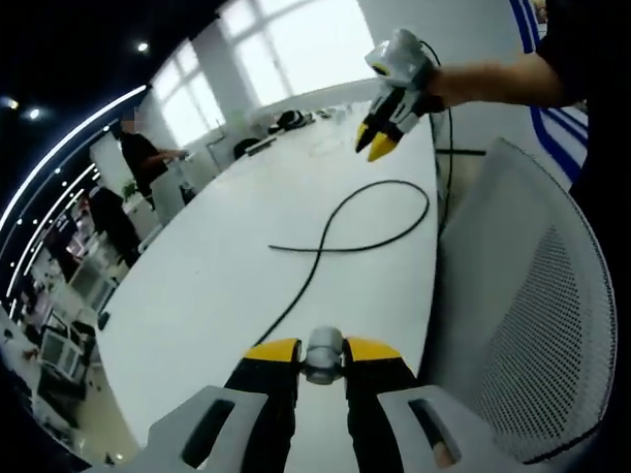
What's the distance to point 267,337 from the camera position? 354 millimetres
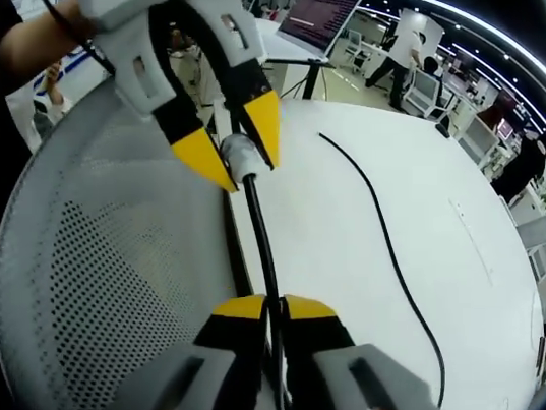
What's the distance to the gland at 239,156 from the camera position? 117 millimetres
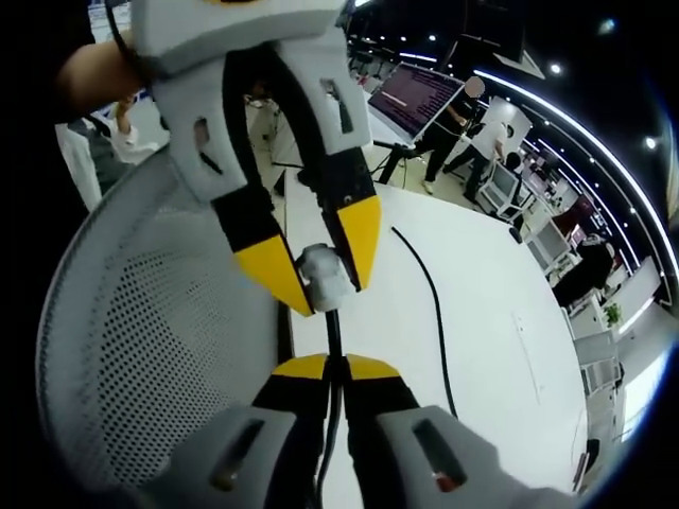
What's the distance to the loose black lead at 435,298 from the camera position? 405 millimetres
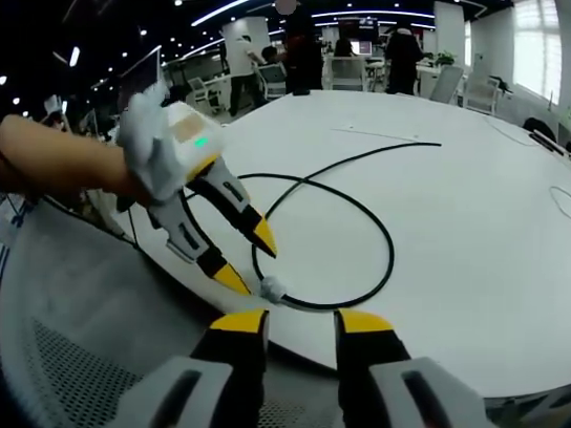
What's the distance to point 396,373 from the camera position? 48 millimetres
